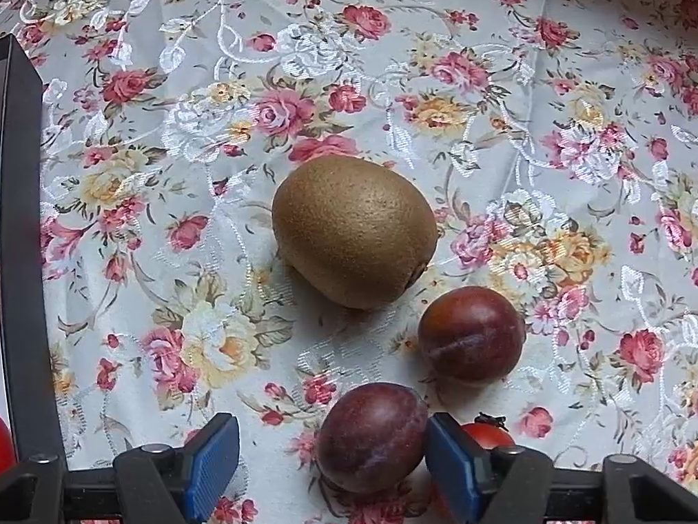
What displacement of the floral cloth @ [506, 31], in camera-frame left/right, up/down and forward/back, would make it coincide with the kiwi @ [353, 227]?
8.6 centimeters to the left, 12.1 centimeters down, 8.0 centimeters back
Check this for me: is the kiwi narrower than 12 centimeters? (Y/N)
Y
